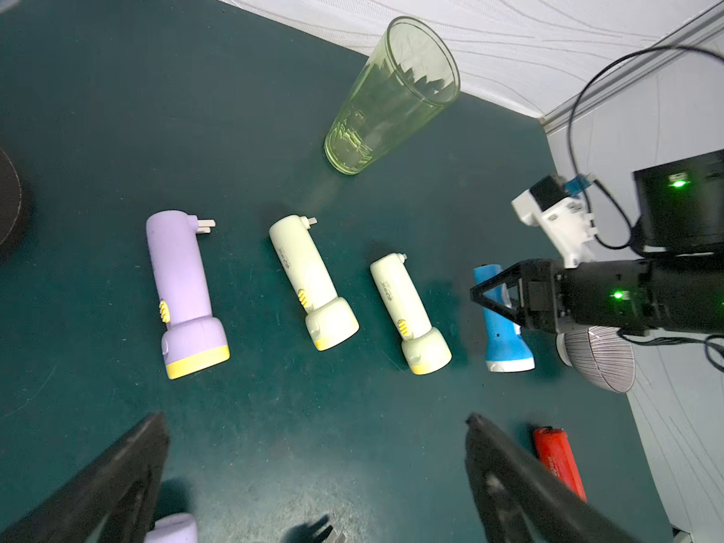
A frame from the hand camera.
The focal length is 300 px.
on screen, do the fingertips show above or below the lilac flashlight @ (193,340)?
Below
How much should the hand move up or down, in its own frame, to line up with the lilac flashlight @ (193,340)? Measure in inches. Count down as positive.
2.3
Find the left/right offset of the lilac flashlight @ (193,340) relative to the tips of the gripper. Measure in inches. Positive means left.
3.5
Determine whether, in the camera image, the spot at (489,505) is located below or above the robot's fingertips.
Below
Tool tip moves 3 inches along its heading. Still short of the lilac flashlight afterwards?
Yes
